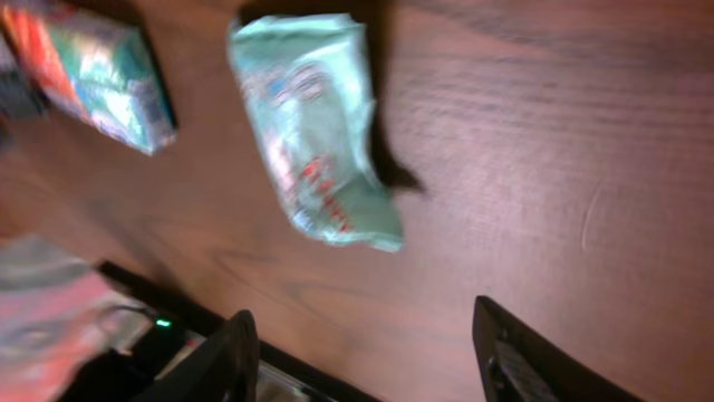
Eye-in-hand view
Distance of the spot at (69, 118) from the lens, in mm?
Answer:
328 millimetres
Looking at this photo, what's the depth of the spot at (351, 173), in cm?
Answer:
17.0 centimetres
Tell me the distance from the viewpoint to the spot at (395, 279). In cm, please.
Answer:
23.5 centimetres
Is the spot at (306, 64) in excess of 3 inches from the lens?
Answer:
Yes
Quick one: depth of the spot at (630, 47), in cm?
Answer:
10.5 centimetres
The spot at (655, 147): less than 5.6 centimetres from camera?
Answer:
No
